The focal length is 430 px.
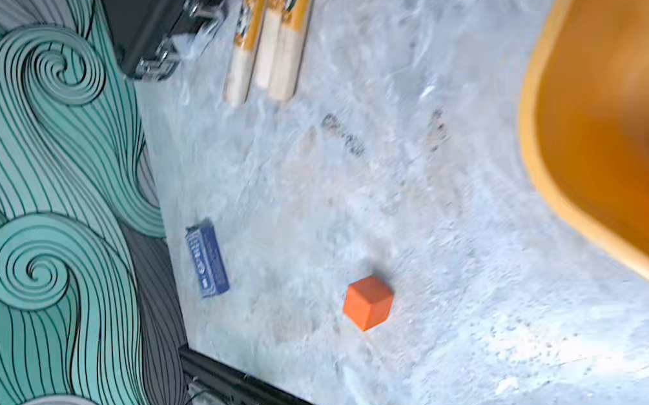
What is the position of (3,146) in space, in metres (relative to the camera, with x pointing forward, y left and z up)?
(0.699, 0.487, 0.075)

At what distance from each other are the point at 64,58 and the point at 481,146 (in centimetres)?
72.4

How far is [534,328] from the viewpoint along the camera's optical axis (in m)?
0.275

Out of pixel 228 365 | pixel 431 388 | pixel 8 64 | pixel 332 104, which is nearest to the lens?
pixel 431 388

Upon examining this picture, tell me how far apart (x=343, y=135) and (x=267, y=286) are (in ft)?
0.719

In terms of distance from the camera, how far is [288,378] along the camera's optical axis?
0.518 metres

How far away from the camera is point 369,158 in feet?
1.216

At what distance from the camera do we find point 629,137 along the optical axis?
0.211m

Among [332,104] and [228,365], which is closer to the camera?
[332,104]

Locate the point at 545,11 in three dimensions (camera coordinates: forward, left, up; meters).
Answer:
(0.251, -0.126, 0.100)

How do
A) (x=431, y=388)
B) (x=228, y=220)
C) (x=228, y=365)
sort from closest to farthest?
(x=431, y=388) → (x=228, y=220) → (x=228, y=365)

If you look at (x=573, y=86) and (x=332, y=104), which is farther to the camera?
(x=332, y=104)

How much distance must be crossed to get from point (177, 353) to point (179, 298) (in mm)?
123

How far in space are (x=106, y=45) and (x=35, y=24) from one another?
10.0cm

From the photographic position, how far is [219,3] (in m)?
0.504

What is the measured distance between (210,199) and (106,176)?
27.4 cm

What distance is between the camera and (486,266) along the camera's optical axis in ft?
0.973

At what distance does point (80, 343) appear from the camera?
0.731 m

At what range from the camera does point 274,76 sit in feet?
1.381

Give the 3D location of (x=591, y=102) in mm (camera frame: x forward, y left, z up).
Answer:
(201, -124, 43)

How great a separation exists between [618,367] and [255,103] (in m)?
0.398

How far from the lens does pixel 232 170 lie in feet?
1.808
